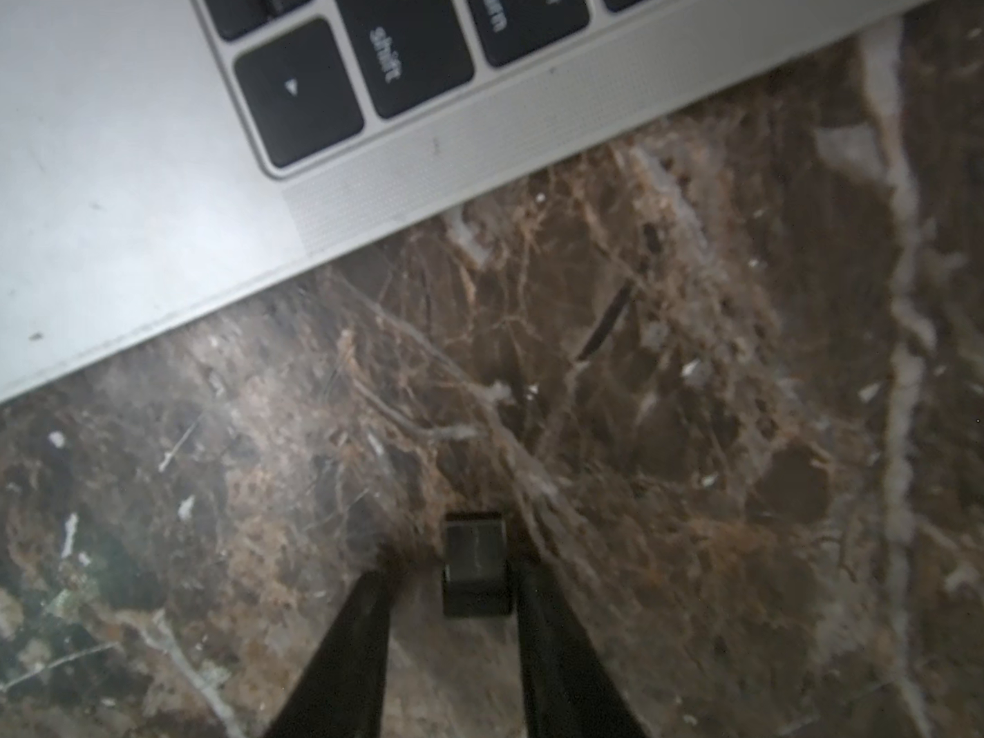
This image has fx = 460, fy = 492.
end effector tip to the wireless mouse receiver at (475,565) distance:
0.9 centimetres.
